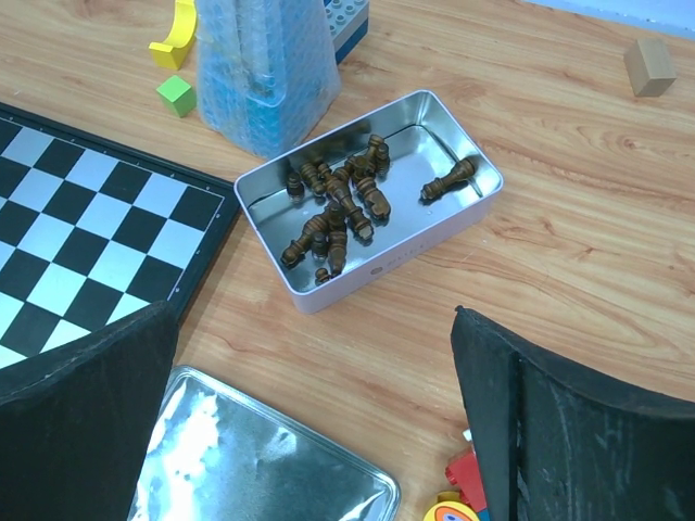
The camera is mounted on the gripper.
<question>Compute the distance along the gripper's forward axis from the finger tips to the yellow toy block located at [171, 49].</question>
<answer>37.3 centimetres</answer>
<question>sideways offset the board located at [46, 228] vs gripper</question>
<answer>Left by 23.6 centimetres</answer>
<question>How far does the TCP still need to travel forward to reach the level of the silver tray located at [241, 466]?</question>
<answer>1.8 centimetres</answer>
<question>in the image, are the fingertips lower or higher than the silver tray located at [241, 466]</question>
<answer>Higher</answer>
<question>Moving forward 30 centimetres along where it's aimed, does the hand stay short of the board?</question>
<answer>No</answer>
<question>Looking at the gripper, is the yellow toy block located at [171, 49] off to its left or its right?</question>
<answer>Left</answer>
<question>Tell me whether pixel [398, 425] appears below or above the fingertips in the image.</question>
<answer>Below</answer>
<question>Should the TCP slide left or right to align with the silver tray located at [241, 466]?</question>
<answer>Left</answer>
